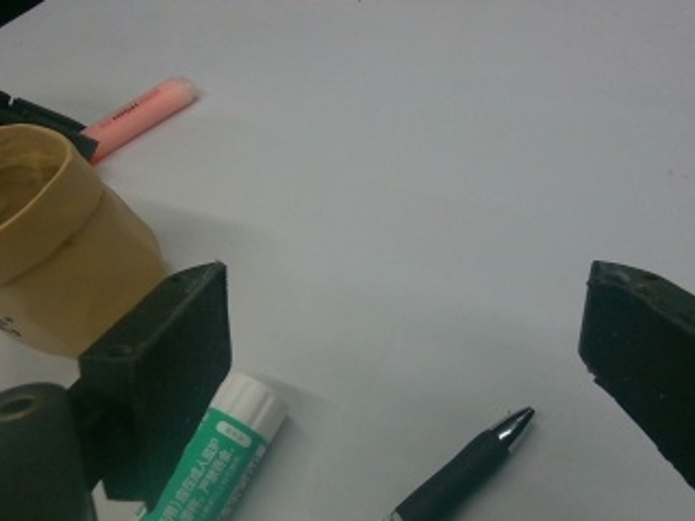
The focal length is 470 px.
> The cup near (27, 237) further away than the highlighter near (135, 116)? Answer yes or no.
no
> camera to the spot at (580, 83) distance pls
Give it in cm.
Looks like 26.2 centimeters.
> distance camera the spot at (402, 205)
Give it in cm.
23.2 centimeters from the camera.
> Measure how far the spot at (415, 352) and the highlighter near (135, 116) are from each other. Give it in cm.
Roughly 25.3 centimeters in a straight line.
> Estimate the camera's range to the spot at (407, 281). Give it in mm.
I'd say 203 millimeters.
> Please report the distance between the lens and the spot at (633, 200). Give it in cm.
Around 20.4 centimeters.
